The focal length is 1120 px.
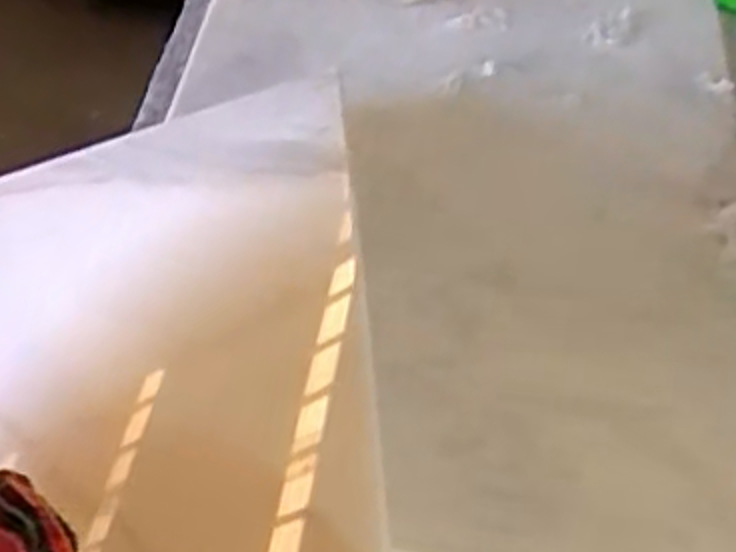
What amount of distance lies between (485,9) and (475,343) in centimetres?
24.8

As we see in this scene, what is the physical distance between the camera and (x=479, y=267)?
0.56 metres

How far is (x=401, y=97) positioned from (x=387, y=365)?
0.18 metres

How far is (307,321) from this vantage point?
17.31 inches

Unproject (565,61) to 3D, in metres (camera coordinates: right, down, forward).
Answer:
(0.112, -0.124, 0.655)

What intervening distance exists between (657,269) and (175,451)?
0.27m

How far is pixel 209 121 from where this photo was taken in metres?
0.55

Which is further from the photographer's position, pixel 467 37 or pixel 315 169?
pixel 467 37

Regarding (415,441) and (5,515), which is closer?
(5,515)

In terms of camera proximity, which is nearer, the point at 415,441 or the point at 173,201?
the point at 415,441

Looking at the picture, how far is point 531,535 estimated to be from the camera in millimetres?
457

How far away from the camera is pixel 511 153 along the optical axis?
607 mm

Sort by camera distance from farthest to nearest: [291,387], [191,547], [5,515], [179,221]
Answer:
[179,221]
[291,387]
[191,547]
[5,515]

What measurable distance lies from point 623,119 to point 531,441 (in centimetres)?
21.5

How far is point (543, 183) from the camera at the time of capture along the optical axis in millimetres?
591

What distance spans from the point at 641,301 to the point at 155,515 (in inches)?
10.55

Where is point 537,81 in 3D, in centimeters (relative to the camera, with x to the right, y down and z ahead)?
(9.5, -11.1, 64.6)

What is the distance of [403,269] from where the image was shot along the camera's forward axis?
0.56 metres

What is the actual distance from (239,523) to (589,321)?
0.23m

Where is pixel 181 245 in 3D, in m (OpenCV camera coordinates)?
(-0.087, -0.014, 0.515)

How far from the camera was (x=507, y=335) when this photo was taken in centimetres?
53.3

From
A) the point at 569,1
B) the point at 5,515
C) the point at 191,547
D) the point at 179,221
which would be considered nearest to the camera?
the point at 5,515

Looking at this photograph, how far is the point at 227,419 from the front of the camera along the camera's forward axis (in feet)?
1.38
